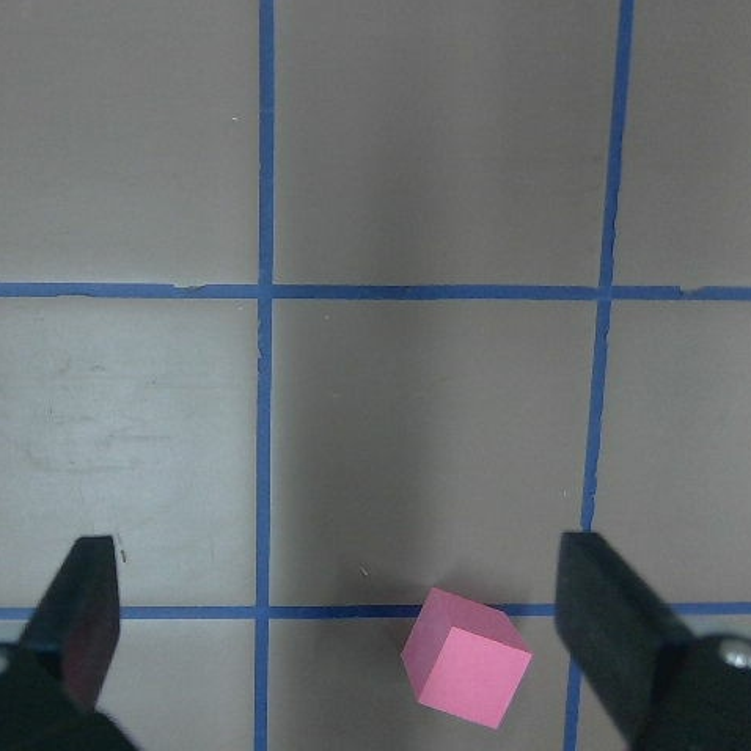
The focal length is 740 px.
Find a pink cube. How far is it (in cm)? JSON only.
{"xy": [467, 657], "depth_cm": 48.7}
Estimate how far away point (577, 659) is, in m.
0.14
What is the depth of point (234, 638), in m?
0.55
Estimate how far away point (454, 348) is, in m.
0.52
